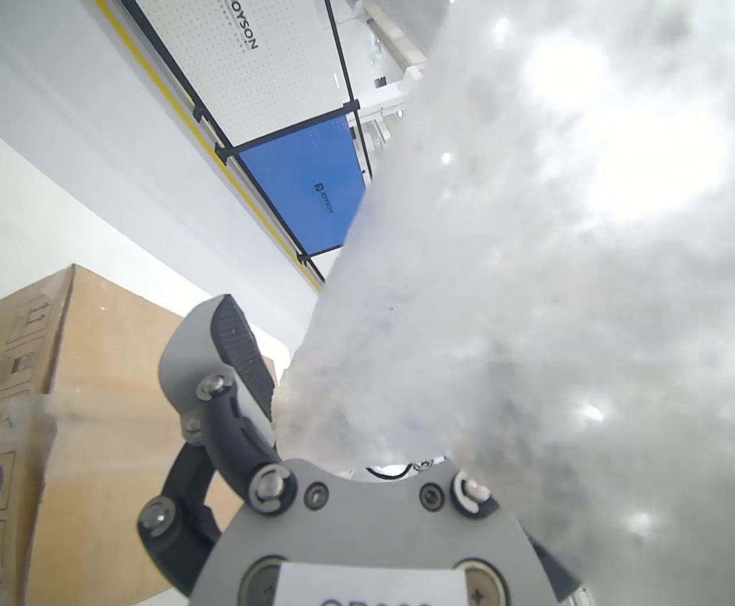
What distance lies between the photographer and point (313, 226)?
3100 millimetres

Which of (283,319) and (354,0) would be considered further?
(354,0)

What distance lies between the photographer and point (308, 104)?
2.014 meters

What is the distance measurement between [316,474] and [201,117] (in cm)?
275.4

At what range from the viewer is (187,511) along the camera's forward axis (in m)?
0.067

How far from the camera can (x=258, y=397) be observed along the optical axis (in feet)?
0.300

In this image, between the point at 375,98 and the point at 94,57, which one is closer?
the point at 94,57

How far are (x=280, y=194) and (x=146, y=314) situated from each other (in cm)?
272.2

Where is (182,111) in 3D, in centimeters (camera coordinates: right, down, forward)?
(-133.7, -132.4, 179.7)

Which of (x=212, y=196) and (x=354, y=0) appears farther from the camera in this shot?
(x=354, y=0)

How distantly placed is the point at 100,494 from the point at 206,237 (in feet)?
6.187

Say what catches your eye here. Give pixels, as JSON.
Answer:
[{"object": "tape", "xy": [517, 259]}]

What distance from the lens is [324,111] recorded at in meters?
2.089

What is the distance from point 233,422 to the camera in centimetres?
7.2

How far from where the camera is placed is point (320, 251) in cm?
347.5

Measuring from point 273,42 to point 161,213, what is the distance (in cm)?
130.8

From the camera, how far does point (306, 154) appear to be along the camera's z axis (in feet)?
7.718

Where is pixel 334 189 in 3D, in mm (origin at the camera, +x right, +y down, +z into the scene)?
(-403, -1140, 2722)
